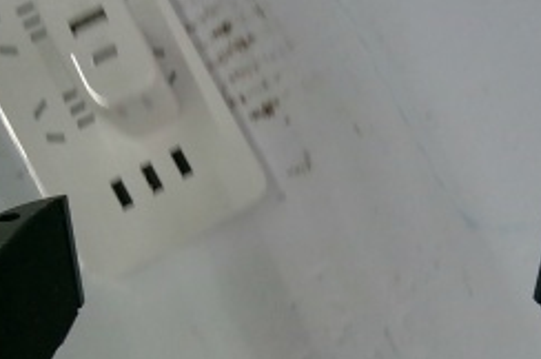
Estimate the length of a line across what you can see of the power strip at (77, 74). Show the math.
Physical size ≈ 8.5 cm
Opposite edges: (1, 118), (176, 18)
Size in pixels = √((176 − 1)² + (118 − 18)²) = 202 px
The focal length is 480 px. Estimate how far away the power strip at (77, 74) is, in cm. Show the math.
Depth = focal length × physical size ÷ size in pixels = 480 × 8.5 ÷ 202 = 20.2 cm
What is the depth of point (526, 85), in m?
0.254
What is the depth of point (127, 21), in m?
0.206
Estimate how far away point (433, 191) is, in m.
0.245
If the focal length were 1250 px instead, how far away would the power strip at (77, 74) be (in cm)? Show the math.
Depth = focal length × physical size ÷ size in pixels = 1250 × 8.5 ÷ 202 = 52.6 cm
